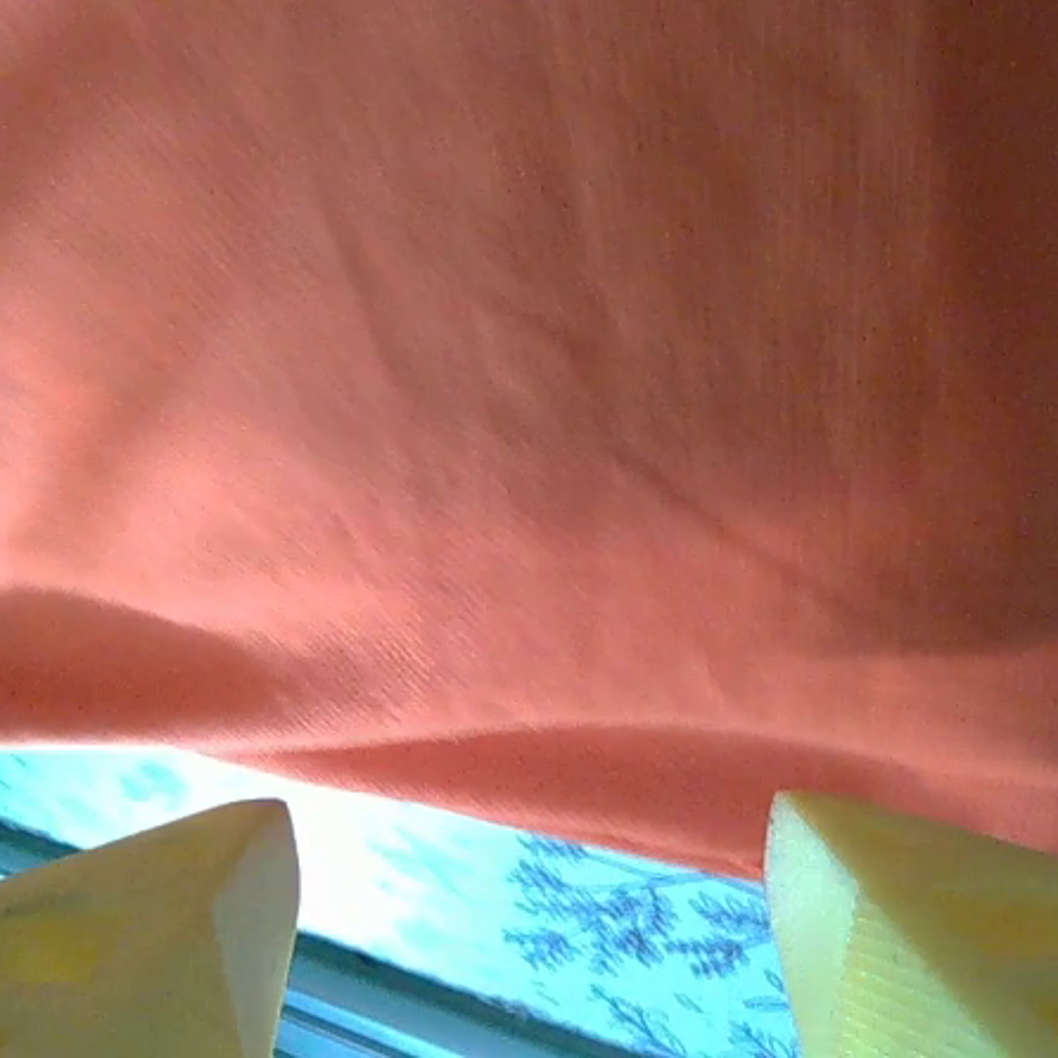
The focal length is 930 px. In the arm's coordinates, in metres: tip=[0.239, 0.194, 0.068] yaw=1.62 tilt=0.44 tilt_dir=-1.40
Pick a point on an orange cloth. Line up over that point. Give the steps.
Orange cloth: pixel (506, 371)
Where the gripper would land: (631, 664)
Offset right in the picture: about -0.015 m
Offset up in the picture: about 0.038 m
Picture right, in the arm's axes = (cos(yaw), sin(yaw)) = (cos(1.62), sin(1.62)) = (-0.049, 0.999)
Picture up, in the arm's axes = (-sin(yaw), cos(yaw)) = (-0.999, -0.049)
Move = offset right * picture right + offset up * picture up = -0.015 * (-0.049, 0.999) + 0.038 * (-0.999, -0.049) = (-0.037, -0.017) m
New position = tip + move = (0.239, 0.194) + (-0.037, -0.017) = (0.202, 0.177) m
Length of the move = sqrt((-0.037)^2 + (-0.017)^2) = 0.041 m
Lined up before the move (within 0.02 m)? 0.041 >= 0.02, so no
